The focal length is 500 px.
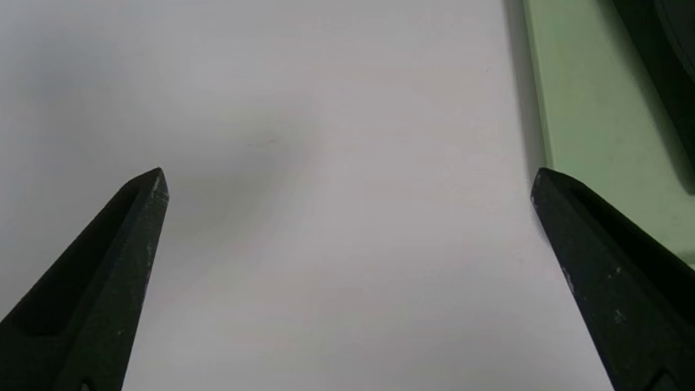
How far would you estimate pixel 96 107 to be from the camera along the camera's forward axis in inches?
10.81

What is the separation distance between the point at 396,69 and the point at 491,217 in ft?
0.314

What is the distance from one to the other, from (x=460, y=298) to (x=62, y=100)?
0.824ft

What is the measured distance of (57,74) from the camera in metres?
0.275

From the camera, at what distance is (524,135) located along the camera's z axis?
0.274 meters

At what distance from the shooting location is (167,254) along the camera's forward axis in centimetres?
27.1

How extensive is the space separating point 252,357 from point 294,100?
144 millimetres

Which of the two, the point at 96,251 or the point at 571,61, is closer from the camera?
the point at 96,251

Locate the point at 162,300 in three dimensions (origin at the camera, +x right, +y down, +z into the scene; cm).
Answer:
(-10.4, 5.9, 26.9)

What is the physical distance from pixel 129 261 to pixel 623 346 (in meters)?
0.094

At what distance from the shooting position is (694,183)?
0.272 meters

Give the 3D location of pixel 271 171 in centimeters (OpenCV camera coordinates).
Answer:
(-4.3, -1.3, 27.3)

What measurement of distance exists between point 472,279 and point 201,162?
0.162 meters

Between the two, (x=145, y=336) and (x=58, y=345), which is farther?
(x=145, y=336)

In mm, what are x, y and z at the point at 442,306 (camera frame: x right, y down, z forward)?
(51, 60, 270)

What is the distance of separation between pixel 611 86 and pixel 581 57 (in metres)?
0.022

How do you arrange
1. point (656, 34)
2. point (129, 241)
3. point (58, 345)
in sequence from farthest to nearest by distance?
point (656, 34) > point (129, 241) > point (58, 345)

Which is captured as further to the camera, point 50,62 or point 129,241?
point 50,62

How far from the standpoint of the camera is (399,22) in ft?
0.909

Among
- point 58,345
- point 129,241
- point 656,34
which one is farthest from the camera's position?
point 656,34

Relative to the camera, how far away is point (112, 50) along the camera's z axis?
0.276 m

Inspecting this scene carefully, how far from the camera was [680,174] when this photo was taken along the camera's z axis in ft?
0.894

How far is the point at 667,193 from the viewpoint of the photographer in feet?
0.892
